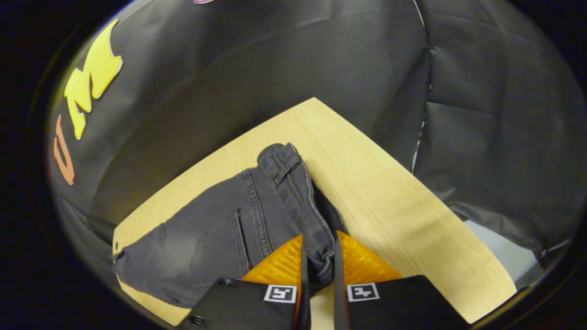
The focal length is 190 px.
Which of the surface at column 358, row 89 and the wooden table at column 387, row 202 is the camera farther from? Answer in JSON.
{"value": "surface at column 358, row 89"}
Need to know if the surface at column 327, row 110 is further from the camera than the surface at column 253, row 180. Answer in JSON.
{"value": true}
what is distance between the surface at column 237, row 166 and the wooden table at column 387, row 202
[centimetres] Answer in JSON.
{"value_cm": 25.2}
